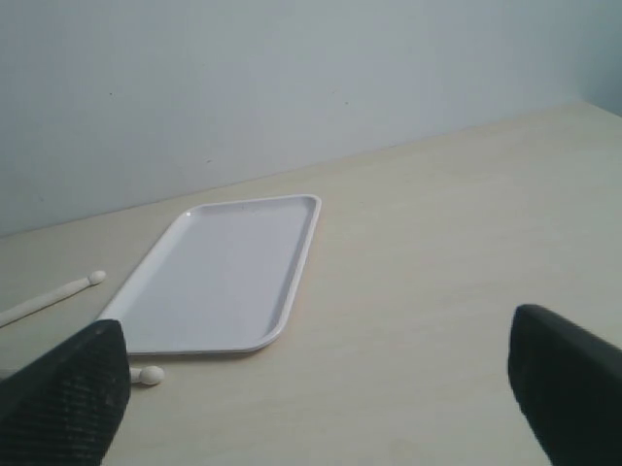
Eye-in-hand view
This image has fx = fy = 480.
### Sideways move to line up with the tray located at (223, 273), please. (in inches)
left by 3.5

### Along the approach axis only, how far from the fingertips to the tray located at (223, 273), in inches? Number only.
14.0

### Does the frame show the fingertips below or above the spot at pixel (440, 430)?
above

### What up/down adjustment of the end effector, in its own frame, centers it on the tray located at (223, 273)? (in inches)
down by 6.4

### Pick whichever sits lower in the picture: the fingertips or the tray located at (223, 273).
the fingertips

